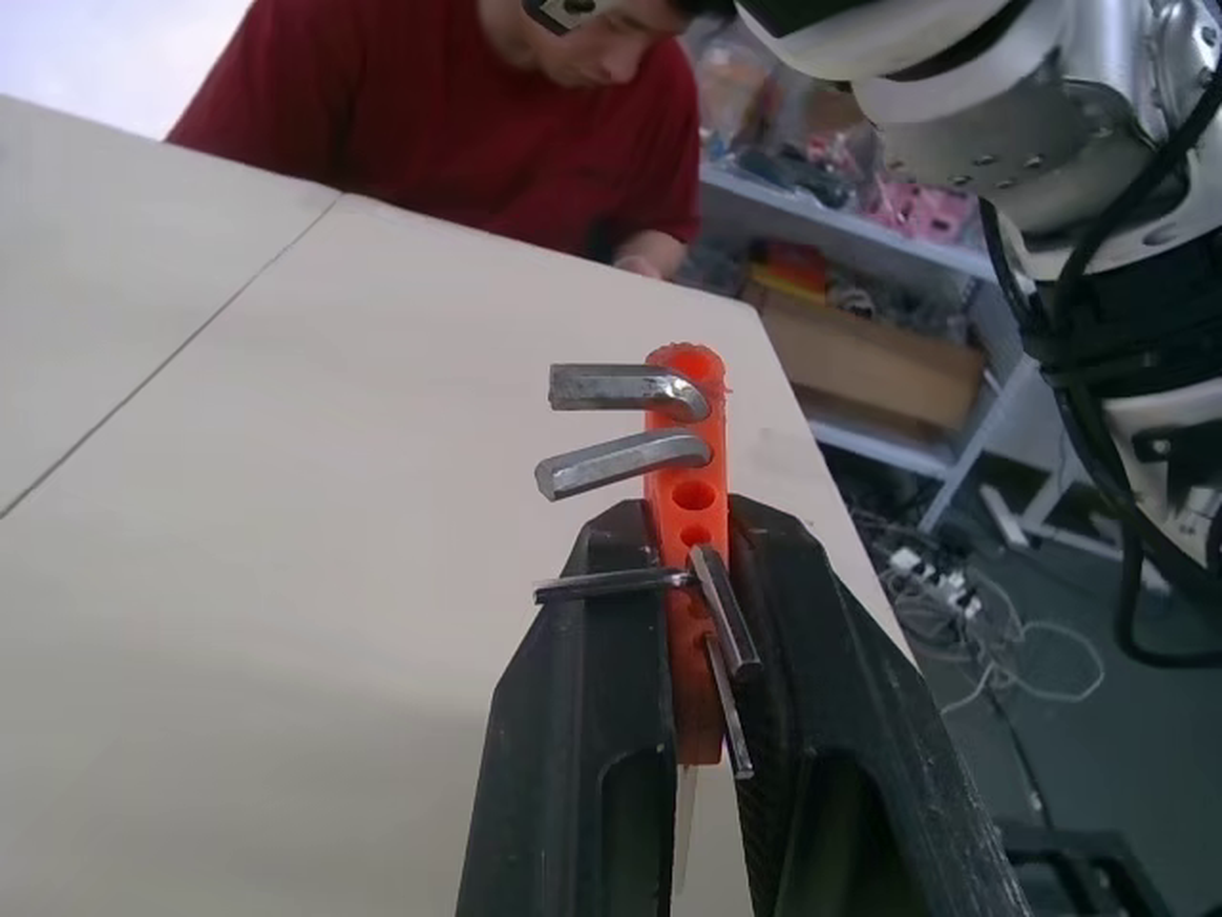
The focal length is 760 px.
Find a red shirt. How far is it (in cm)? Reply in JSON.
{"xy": [485, 115], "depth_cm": 79.2}
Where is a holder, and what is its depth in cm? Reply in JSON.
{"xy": [688, 501], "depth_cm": 8.2}
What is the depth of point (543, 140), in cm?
81.5
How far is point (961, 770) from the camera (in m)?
0.059
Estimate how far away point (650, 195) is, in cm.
87.8
